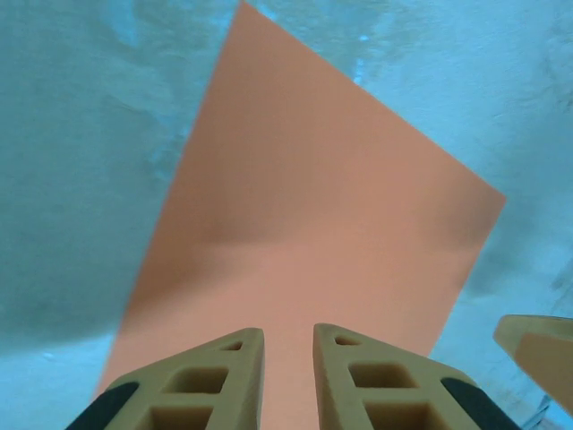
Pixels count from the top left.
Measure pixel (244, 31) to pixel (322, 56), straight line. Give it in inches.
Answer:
1.0 inches.
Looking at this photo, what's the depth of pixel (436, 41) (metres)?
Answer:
0.128 metres.
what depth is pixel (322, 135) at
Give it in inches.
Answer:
4.4 inches.
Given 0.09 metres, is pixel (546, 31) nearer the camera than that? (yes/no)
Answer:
No.
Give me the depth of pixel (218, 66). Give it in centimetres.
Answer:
8.7 centimetres.
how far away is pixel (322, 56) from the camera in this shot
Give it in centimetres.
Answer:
10.3 centimetres.
